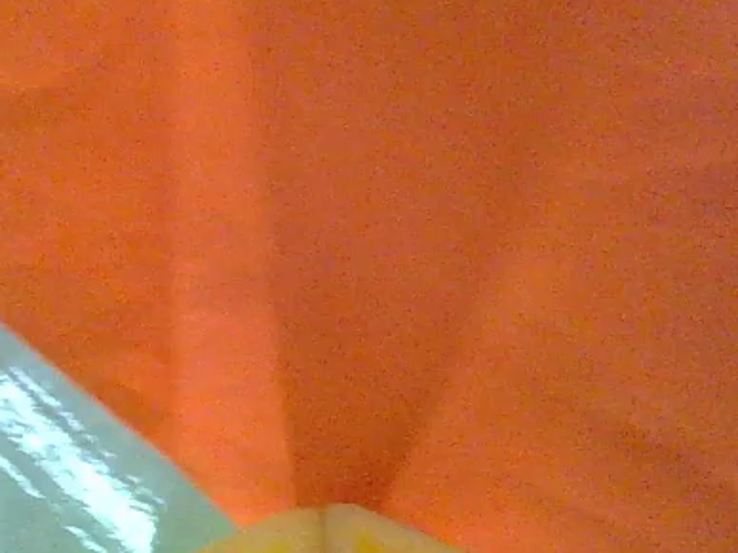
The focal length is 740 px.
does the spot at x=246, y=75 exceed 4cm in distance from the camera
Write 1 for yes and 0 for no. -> 1
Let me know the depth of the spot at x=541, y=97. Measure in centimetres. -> ~9.3cm
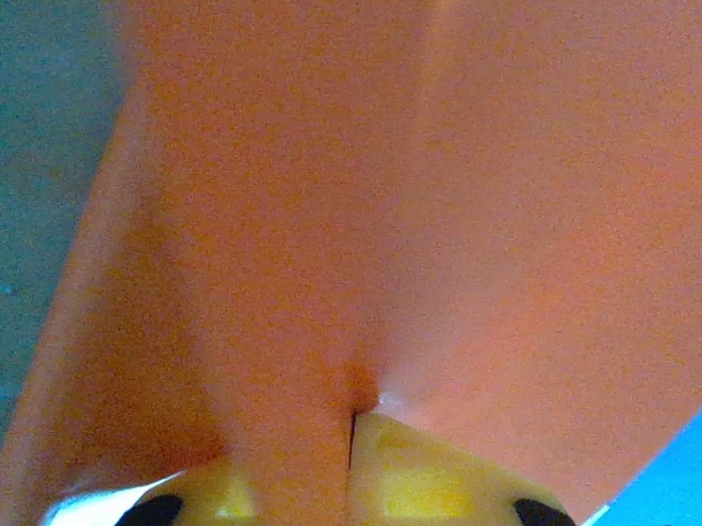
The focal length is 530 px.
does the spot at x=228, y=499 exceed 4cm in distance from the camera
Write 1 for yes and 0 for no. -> 1
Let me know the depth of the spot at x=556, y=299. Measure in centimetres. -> ~13.0cm
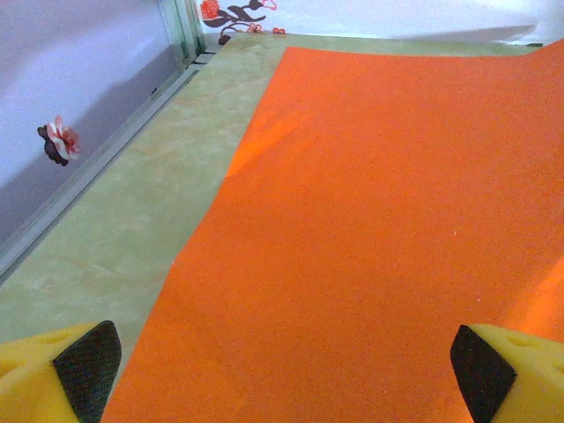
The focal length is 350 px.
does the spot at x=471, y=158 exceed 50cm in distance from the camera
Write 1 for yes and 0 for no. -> 0
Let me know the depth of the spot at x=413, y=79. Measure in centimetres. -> ~33.0cm
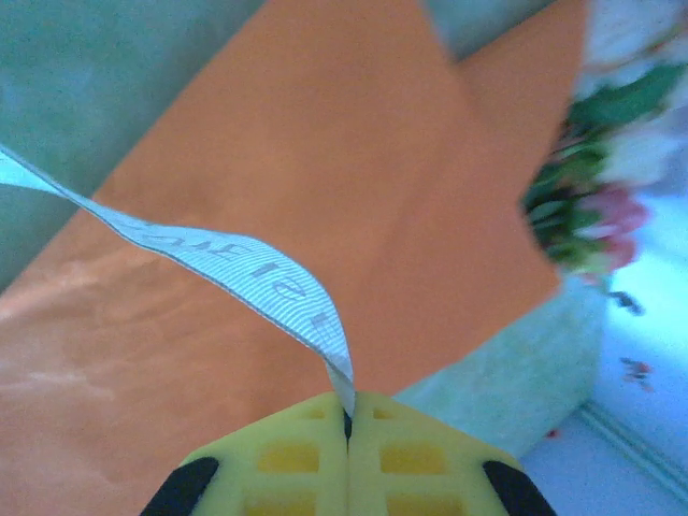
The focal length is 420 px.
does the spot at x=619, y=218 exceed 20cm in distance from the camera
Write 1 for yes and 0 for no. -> 1
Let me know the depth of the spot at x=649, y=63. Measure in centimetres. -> ~24.1cm
